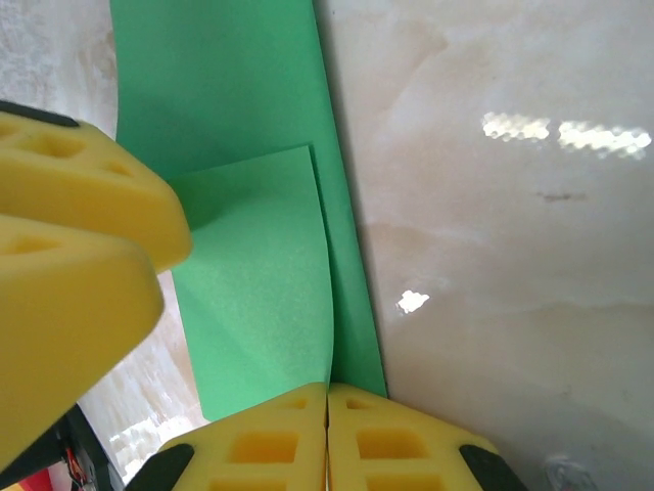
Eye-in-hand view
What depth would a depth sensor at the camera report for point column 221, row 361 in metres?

0.122 metres

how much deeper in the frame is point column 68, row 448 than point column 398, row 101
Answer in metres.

0.286 metres

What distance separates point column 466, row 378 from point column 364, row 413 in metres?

0.020 metres

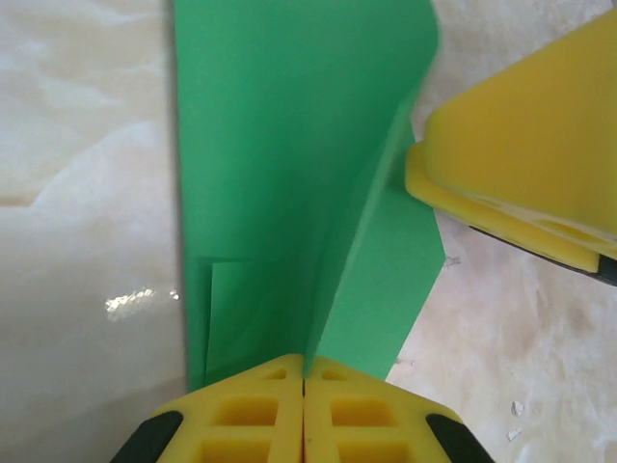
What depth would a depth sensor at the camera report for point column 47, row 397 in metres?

0.072 metres

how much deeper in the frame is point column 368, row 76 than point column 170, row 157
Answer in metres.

0.047 metres

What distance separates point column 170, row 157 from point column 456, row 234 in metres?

0.119 metres

